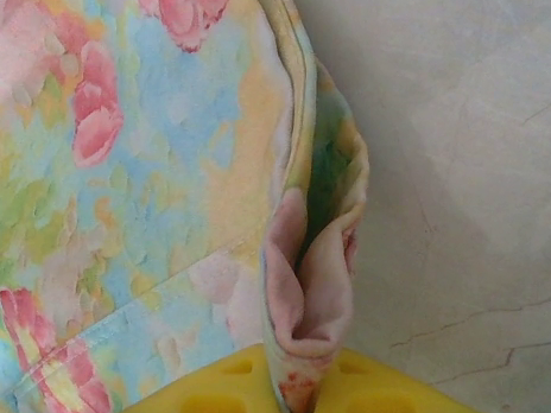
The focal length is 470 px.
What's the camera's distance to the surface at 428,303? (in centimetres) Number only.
10.1
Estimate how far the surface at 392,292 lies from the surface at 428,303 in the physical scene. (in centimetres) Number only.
0.8
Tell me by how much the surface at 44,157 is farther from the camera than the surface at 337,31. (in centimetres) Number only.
6.7
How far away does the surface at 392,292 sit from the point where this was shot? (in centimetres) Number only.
10.6
